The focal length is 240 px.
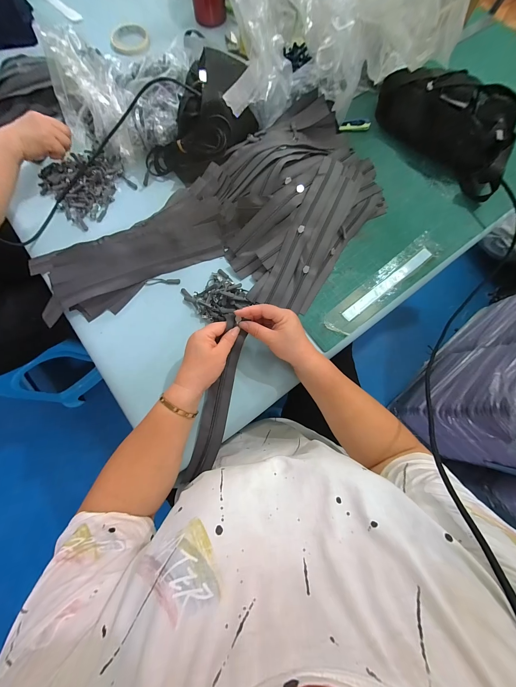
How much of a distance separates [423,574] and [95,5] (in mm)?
1265

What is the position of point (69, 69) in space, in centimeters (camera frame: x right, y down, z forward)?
(-32.9, -47.9, 42.3)

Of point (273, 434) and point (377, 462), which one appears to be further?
point (273, 434)

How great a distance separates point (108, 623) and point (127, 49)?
40.73 inches

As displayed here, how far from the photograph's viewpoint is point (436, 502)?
0.23m

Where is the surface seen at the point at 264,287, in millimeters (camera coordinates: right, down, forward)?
(12, -100, 435)

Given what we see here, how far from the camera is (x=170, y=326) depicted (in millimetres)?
434

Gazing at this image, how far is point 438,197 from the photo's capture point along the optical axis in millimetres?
490

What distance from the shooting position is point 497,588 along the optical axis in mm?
162

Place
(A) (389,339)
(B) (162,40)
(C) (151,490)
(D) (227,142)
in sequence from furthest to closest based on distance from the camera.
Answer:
(A) (389,339) → (B) (162,40) → (D) (227,142) → (C) (151,490)

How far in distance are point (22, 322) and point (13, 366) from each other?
0.13 metres

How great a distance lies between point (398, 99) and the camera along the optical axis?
488mm

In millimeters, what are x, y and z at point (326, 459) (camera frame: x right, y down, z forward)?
(77, 130, 271)

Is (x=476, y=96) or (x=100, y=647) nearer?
(x=100, y=647)

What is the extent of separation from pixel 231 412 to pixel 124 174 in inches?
21.03

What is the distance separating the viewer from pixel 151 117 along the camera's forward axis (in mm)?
457

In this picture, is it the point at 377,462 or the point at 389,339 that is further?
the point at 389,339

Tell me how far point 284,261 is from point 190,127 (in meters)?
0.31

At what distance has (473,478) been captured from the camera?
847 mm

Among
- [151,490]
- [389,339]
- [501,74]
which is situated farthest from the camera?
[389,339]

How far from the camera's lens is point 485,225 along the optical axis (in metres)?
0.48

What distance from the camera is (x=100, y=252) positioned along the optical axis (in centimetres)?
41.8

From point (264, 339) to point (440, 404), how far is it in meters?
0.82
